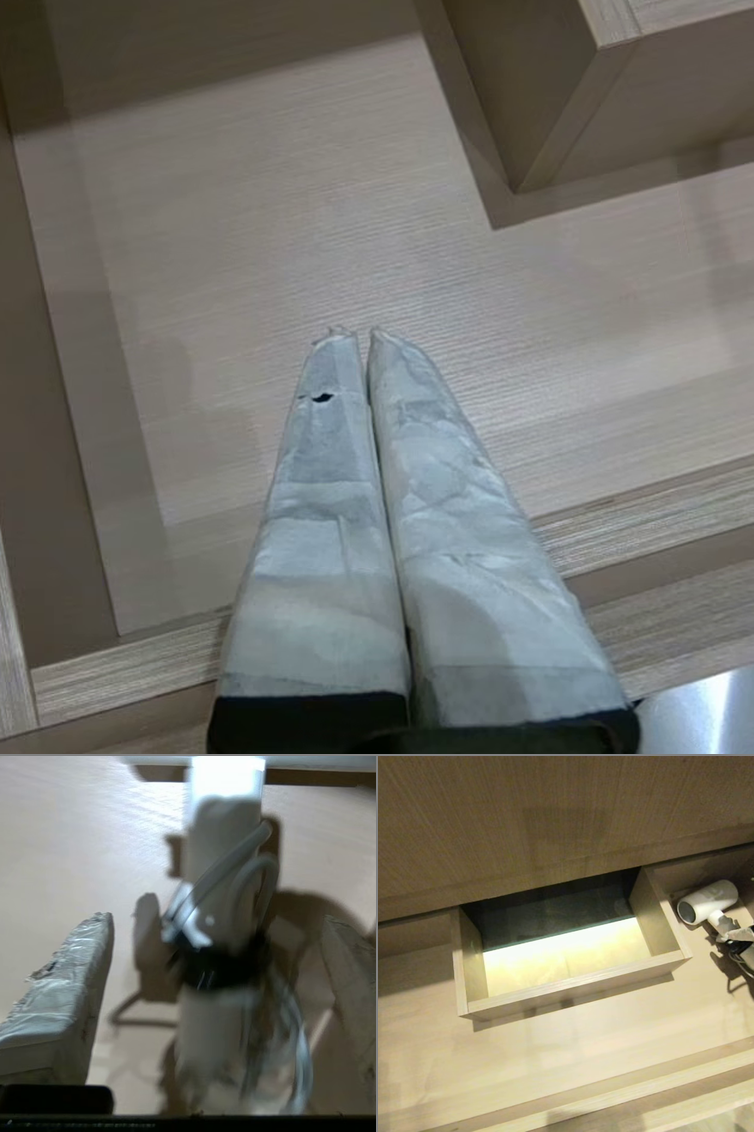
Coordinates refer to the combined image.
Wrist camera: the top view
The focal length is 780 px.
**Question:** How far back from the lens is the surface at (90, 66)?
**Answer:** 41.3 centimeters

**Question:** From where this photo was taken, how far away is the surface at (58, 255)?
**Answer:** 38.3 centimeters

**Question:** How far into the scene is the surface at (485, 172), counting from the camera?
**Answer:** 42.0 centimeters

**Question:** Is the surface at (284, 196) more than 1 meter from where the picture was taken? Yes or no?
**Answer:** no

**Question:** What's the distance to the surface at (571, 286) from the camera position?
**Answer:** 41.0 centimeters

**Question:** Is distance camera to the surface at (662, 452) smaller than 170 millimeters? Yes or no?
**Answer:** no

